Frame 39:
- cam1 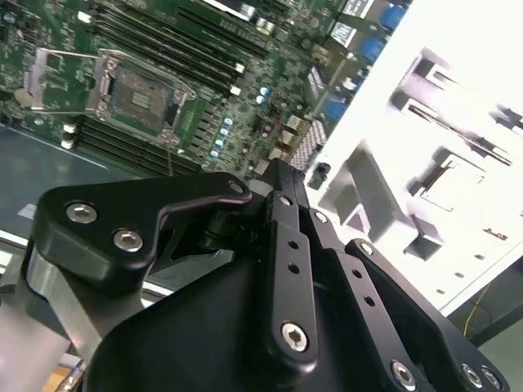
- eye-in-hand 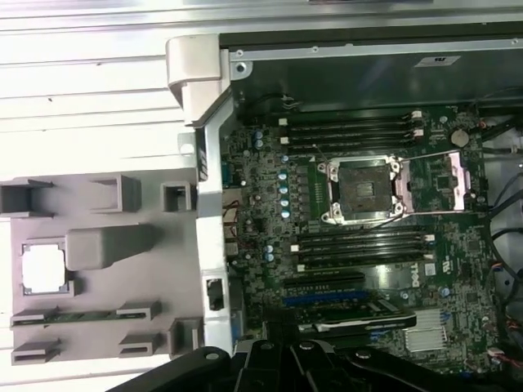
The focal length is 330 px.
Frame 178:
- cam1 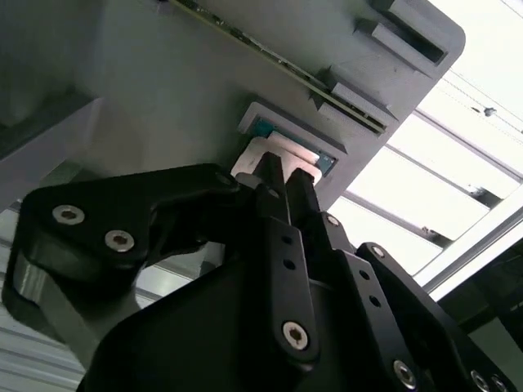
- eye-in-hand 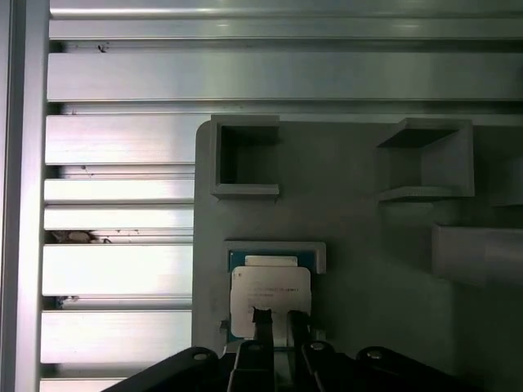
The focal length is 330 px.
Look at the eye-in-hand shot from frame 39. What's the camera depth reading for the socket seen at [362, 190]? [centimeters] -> 36.1
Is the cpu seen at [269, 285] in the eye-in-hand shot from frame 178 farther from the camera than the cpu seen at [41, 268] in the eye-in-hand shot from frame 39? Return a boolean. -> False
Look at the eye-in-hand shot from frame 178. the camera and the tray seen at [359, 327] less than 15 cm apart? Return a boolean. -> False
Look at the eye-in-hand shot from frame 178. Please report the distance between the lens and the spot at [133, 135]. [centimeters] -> 19.9
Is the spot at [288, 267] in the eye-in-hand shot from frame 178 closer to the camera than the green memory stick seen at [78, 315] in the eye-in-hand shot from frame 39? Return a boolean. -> True
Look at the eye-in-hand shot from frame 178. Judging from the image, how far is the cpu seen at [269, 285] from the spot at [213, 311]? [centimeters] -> 4.0
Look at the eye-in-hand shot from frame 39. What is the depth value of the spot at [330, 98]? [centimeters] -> 33.1
